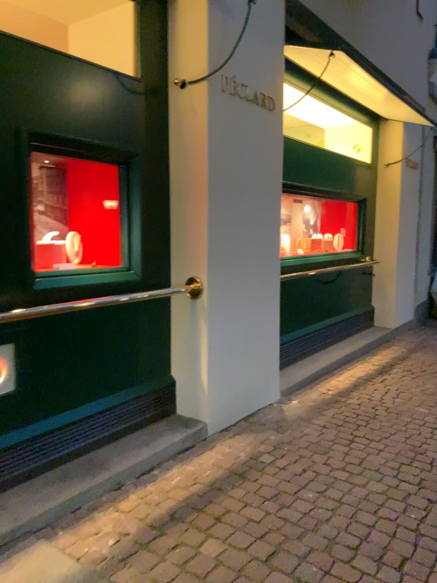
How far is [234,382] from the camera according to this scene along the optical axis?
3.47 metres

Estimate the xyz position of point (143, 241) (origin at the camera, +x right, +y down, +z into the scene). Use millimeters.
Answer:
(-475, -280, 3104)

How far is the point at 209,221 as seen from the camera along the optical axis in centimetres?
310

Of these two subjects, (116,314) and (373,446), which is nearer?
(116,314)

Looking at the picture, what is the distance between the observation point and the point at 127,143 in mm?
2846

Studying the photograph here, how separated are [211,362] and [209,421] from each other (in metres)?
0.40

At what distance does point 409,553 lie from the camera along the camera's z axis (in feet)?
6.88

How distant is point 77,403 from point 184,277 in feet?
3.38

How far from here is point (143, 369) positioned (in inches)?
123

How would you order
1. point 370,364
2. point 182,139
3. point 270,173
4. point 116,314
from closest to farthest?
point 116,314
point 182,139
point 270,173
point 370,364

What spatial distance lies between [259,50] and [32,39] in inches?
66.7

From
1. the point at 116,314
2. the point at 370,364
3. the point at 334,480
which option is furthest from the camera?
the point at 370,364

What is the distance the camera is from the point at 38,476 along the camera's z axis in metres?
2.40

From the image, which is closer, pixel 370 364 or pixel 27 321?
pixel 27 321

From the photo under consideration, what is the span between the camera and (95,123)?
2.65 metres

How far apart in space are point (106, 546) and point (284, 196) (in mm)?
3397

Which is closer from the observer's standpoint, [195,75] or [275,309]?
[195,75]

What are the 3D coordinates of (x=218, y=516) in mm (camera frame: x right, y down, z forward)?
(4, 1089, 2277)

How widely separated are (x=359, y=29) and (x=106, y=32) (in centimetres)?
280

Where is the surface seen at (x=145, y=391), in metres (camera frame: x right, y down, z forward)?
(-0.46, 0.69, 3.12)

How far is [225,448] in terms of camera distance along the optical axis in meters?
3.01

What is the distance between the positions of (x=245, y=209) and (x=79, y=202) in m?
1.14

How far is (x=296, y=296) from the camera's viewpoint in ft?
15.9
